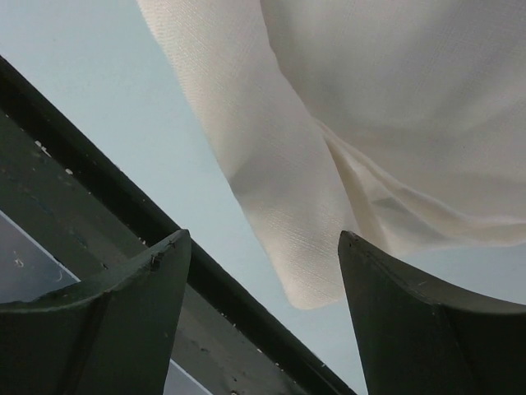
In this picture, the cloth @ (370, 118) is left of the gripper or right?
right
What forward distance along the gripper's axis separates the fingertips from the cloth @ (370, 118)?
0.039 m
